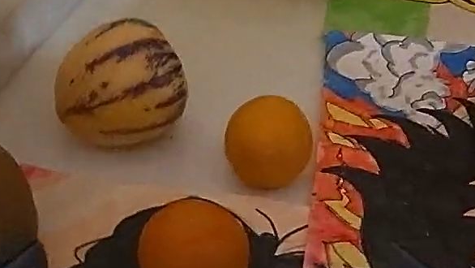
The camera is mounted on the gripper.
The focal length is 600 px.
If a sheet were pulled sideways across the picture so it covered the striped melon before the small orange near <194, 250>, which side would it come from, left or right?
left
When pixel columns are numbered from the left, which object has the smaller column index, the striped melon or the small orange near <194, 250>?
the striped melon
If you slide a card upward over the picture from the bottom, which of the small orange near <194, 250> or the striped melon disappears later?
the striped melon
